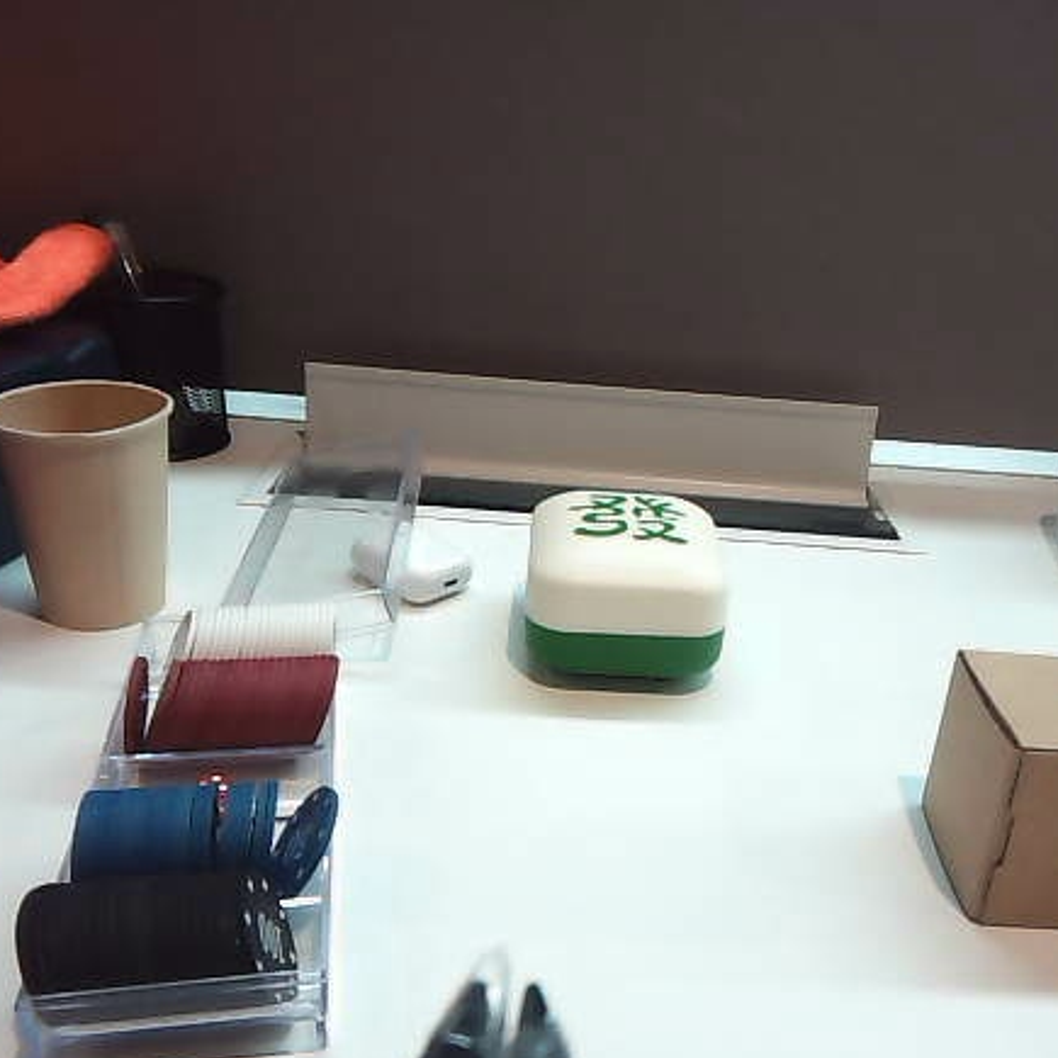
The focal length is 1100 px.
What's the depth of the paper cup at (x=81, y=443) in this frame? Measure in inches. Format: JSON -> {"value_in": 17.2}
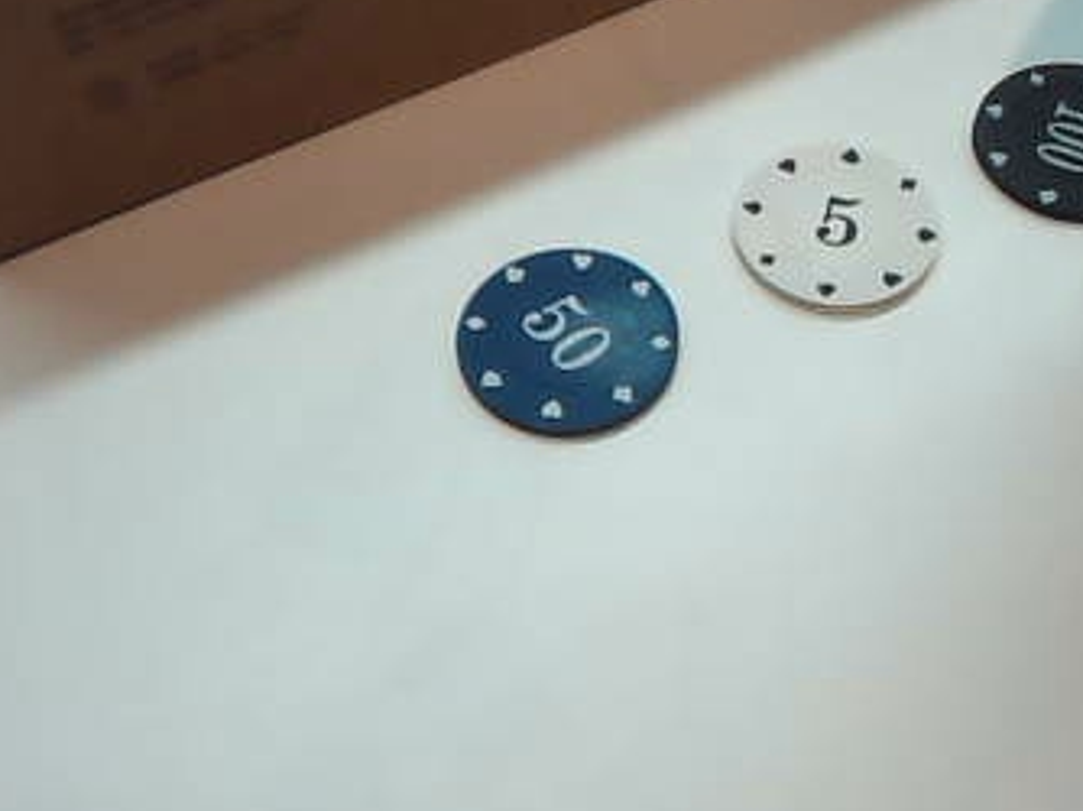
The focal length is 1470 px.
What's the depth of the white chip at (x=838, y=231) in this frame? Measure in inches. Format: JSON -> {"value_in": 10.5}
